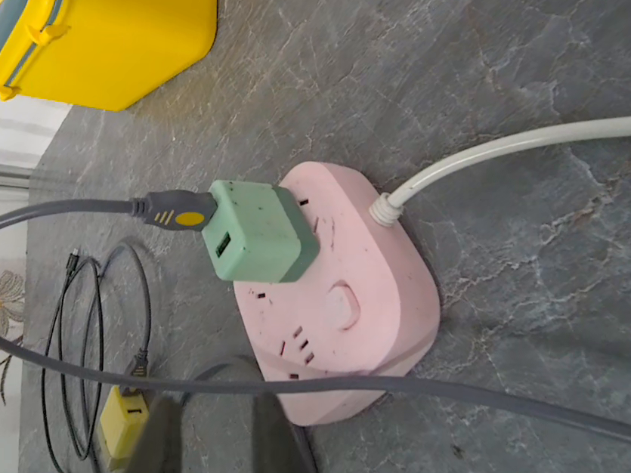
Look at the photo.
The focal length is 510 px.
sensor-to-surface at x=543, y=177 distance: 20.6 cm
excess range of the surface at x=51, y=403 relative to the surface at x=360, y=146: 34.9 cm
the surface at x=405, y=202 ↔ the surface at x=27, y=424 distance: 66.7 cm
the surface at x=405, y=202 camera depth: 24.7 cm
the surface at x=621, y=218 depth (from camera): 19.0 cm
Euclidean distance the surface at x=51, y=403 to the surface at x=621, y=218: 63.3 cm
measured depth of the surface at x=29, y=12: 28.8 cm
